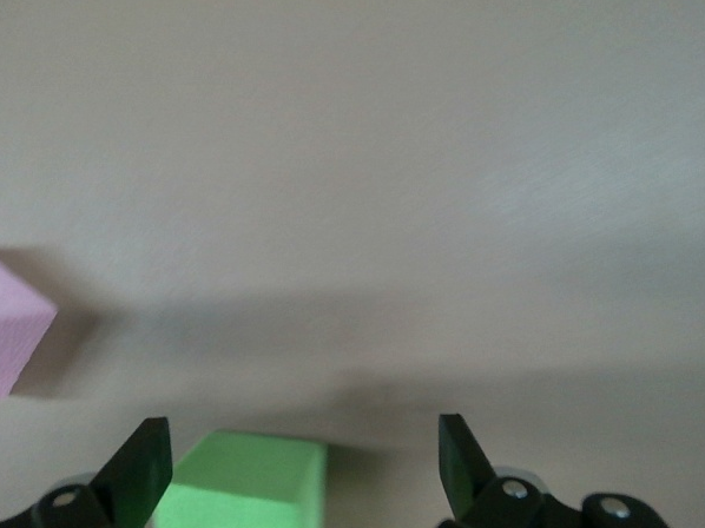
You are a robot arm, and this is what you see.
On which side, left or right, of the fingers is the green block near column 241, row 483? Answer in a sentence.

In the photo, the green block near column 241, row 483 is found to the left of the gripper.

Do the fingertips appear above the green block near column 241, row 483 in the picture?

Yes.

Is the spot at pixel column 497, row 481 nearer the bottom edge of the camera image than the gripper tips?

Yes.

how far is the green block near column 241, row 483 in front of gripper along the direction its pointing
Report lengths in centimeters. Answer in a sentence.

In the gripper's forward direction, the gap from the tips to the green block near column 241, row 483 measures 1.3 centimetres.

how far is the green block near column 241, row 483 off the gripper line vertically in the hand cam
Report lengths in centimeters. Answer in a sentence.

To line the gripper up with the green block near column 241, row 483 in its own frame, it must move 3.3 centimetres down.

